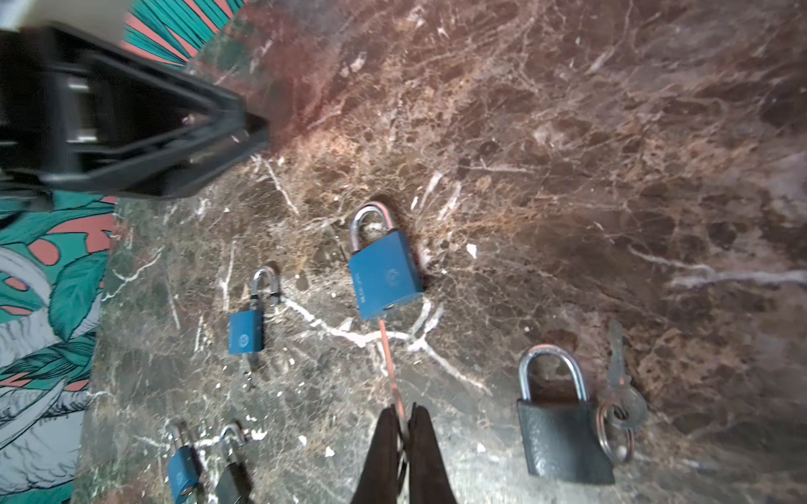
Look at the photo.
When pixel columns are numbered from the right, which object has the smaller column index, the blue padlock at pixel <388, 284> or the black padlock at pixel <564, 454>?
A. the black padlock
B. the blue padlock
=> A.
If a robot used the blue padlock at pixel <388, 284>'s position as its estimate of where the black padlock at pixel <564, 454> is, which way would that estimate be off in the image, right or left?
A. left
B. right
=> A.
